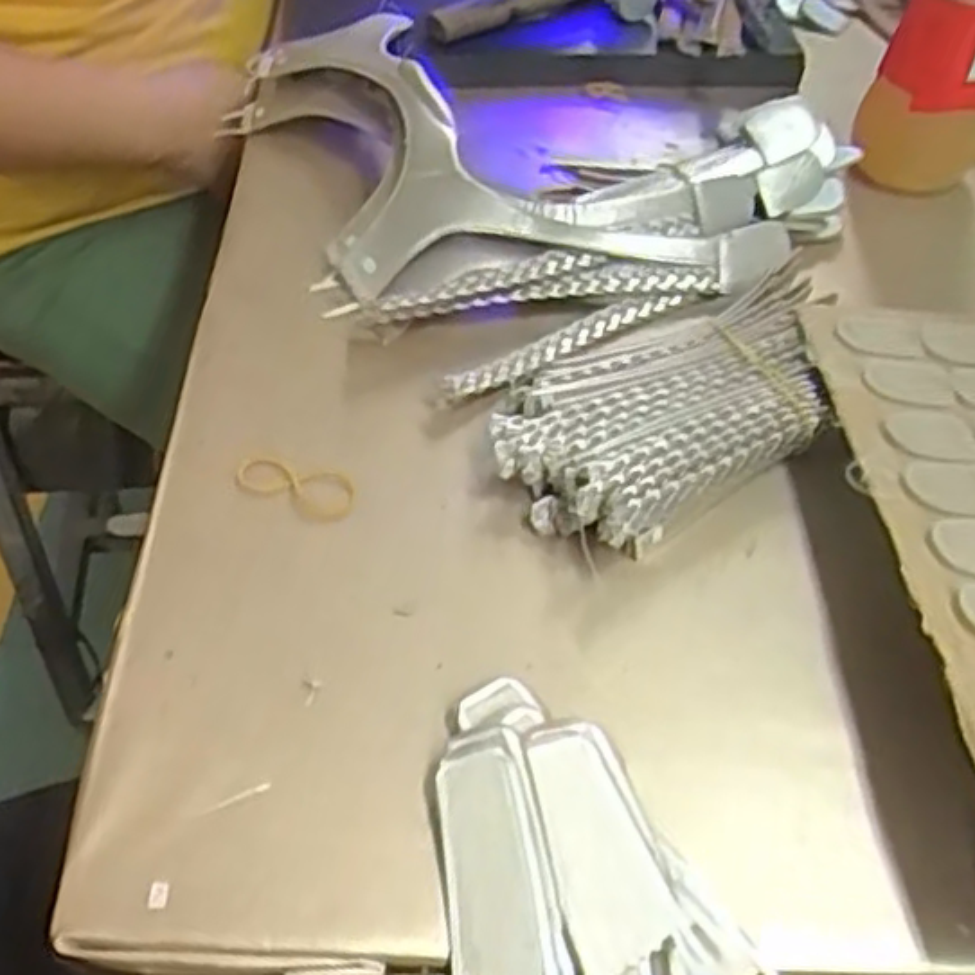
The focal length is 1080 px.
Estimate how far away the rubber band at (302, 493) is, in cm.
43.6
